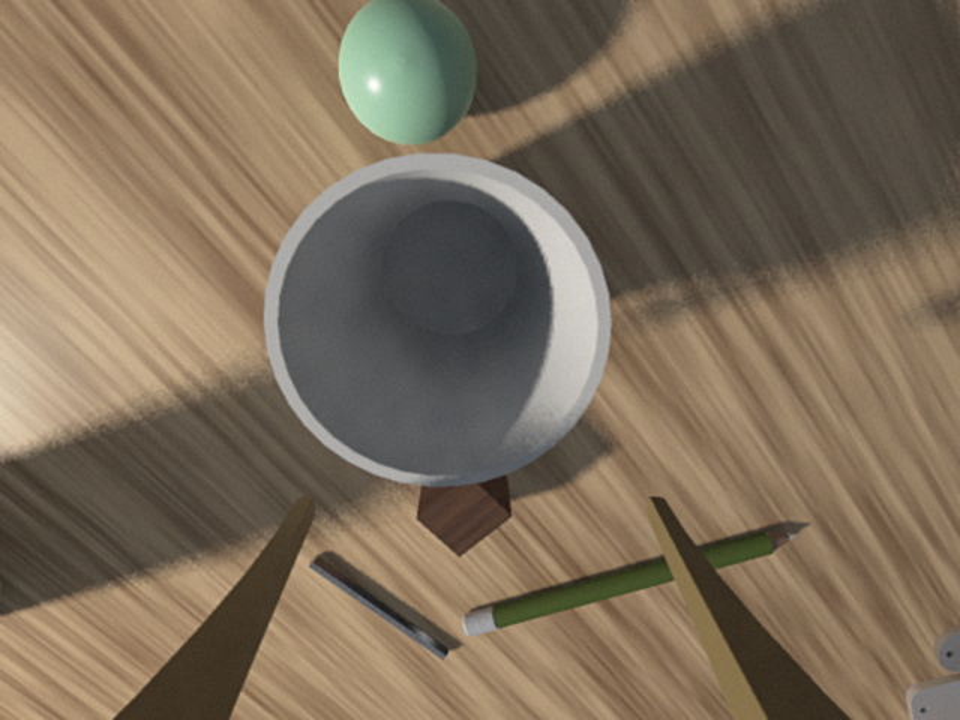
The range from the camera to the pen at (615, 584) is 24.4 cm.
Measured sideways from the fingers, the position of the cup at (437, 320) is 1.6 cm to the left.
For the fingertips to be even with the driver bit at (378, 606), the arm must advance 6.0 cm.
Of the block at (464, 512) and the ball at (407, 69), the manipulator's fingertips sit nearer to the block.
